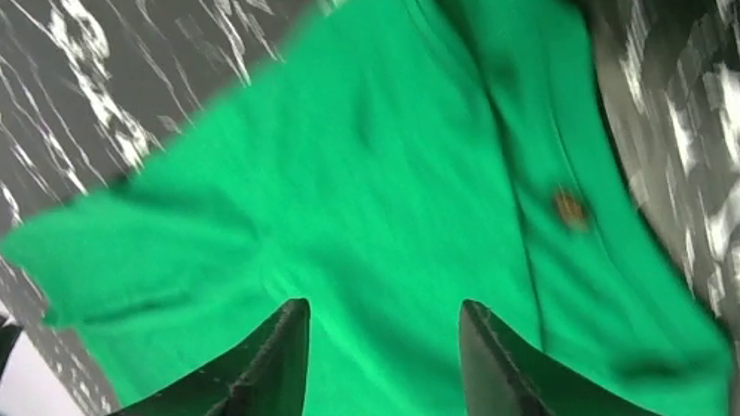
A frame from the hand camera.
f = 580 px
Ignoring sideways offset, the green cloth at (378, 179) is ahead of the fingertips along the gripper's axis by 0.109 meters.
